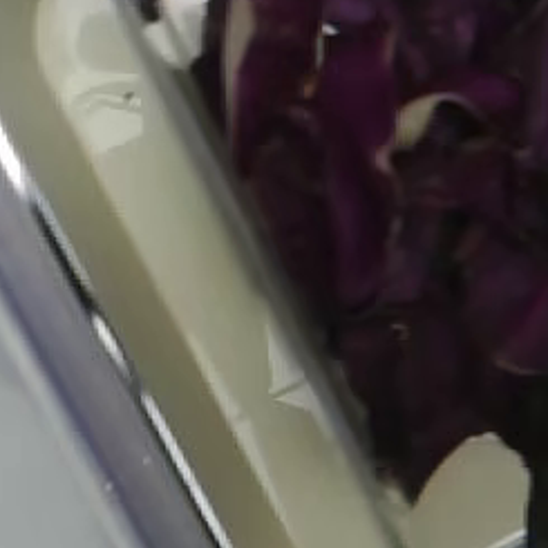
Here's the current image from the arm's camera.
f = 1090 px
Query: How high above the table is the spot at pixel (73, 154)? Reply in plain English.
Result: Relative to the table, the height of the spot at pixel (73, 154) is 0.0 cm.
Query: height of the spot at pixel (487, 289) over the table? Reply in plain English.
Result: The spot at pixel (487, 289) is 2.6 cm above the table.
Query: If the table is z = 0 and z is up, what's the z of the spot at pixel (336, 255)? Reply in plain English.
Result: Relative to the table, the height of the spot at pixel (336, 255) is 3.1 cm.
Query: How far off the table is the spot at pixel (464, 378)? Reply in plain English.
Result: Relative to the table, the height of the spot at pixel (464, 378) is 2.4 cm.
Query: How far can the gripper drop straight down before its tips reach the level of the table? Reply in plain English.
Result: To bring its tips level with the table, the hand must descend 10.6 cm.
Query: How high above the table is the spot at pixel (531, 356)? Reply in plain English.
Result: Relative to the table, the height of the spot at pixel (531, 356) is 2.9 cm.
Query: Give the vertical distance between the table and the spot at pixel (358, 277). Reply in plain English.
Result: Measured up from the table, the spot at pixel (358, 277) is at 3.4 cm.
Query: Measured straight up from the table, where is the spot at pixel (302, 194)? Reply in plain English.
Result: Measured up from the table, the spot at pixel (302, 194) is at 3.1 cm.
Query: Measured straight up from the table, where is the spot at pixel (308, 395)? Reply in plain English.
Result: Measured up from the table, the spot at pixel (308, 395) is at 0.0 cm.
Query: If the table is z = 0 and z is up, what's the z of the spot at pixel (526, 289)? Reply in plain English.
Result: Measured up from the table, the spot at pixel (526, 289) is at 2.7 cm.
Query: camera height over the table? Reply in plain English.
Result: The lens's height over the table is 22.2 cm.
